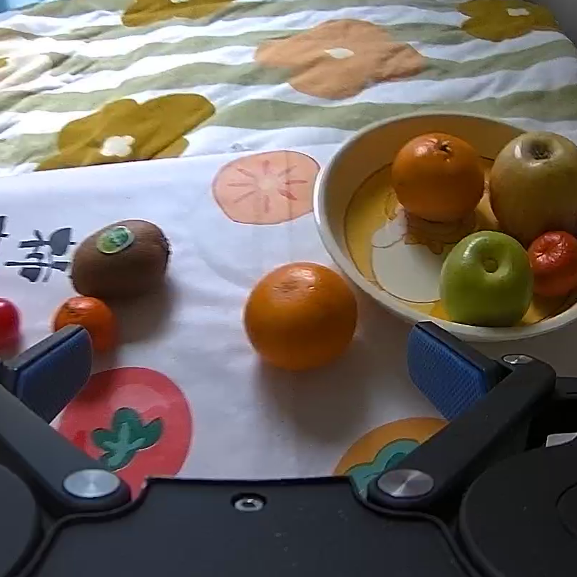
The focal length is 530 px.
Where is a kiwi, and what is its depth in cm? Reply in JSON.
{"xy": [120, 258], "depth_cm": 30.5}
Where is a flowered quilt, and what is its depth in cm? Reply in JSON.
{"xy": [187, 73], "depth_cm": 86.7}
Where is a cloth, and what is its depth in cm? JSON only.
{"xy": [230, 429], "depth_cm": 25.4}
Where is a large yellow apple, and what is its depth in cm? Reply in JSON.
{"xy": [540, 187], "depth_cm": 28.1}
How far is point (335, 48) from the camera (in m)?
0.901
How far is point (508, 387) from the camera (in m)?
0.085
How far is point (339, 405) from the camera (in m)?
0.257
